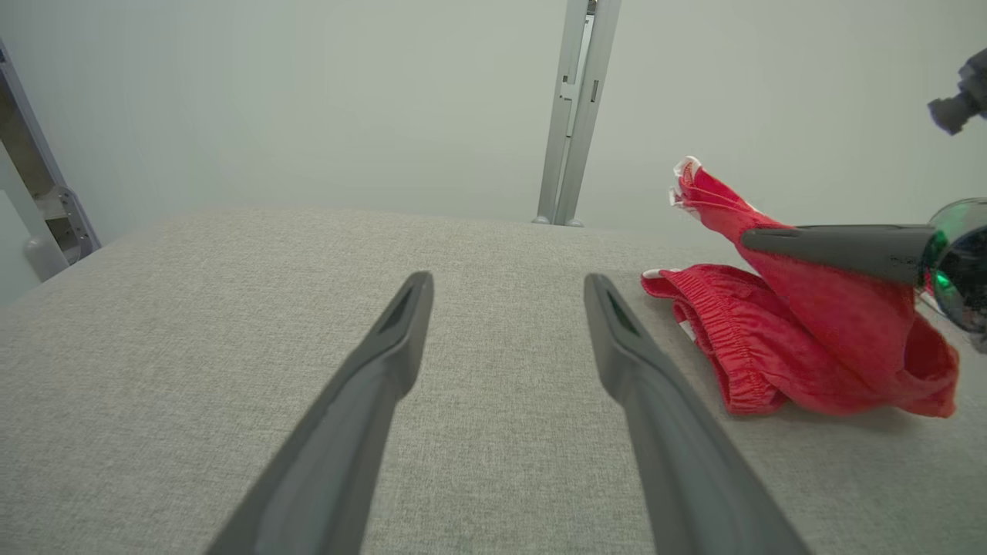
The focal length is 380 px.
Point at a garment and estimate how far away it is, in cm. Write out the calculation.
Location: (837, 341)
Edge pixels: (742, 412), (829, 267)
Apparent size = √((829 - 742)² + (412 - 267)²) = 169 px
Actual size ≈ 9.5 cm
Depth = focal length · actual size / apparent size = 380 · 9.5 / 169 = 21.4 cm
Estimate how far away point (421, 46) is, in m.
0.621
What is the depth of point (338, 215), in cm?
44.1
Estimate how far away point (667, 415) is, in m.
0.068
